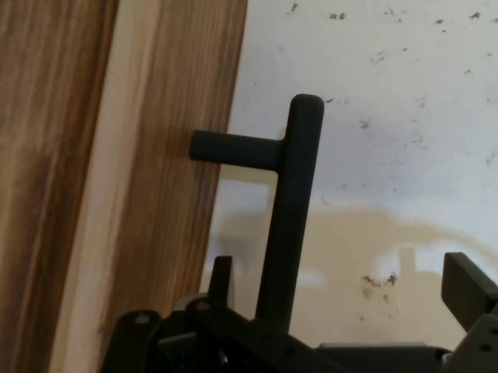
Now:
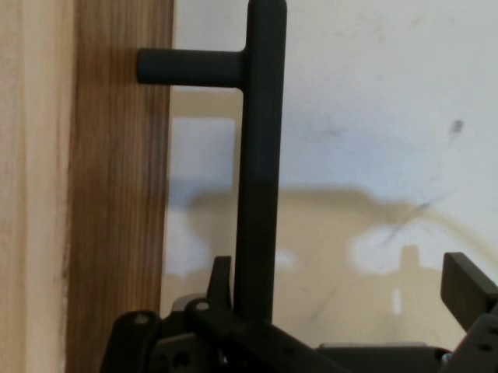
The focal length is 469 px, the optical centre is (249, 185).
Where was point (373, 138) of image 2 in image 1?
out of view
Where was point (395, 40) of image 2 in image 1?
out of view
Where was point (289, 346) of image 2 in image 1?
on the gripper
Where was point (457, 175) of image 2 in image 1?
out of view
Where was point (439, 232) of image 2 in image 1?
out of view
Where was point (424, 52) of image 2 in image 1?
out of view
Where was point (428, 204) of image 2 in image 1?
out of view
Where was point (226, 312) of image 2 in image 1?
on the gripper
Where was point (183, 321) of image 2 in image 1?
on the gripper
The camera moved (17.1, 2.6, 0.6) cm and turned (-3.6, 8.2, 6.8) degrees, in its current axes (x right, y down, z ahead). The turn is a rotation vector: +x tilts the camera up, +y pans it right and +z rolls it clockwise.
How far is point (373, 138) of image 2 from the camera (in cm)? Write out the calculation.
Match in image 1: out of view, so can't triangulate
Estimated depth ≈ 23.8 cm
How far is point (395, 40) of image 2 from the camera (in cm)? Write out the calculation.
Match in image 1: out of view, so can't triangulate
Estimated depth ≈ 23.7 cm
